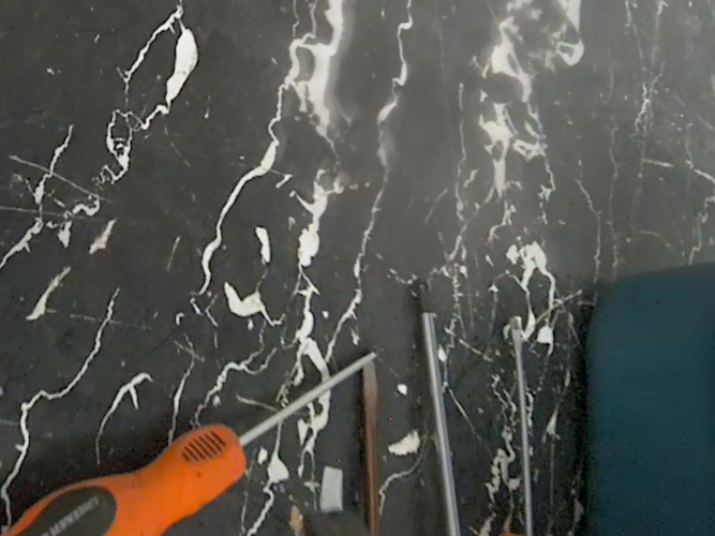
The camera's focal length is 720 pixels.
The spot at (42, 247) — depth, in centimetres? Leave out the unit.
19.7
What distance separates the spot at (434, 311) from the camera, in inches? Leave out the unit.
12.1
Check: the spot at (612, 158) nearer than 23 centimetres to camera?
no
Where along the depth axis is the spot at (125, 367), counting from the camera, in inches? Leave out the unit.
8.4
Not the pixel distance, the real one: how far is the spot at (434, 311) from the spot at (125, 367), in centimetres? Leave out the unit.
13.3
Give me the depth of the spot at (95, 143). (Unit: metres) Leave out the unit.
0.212
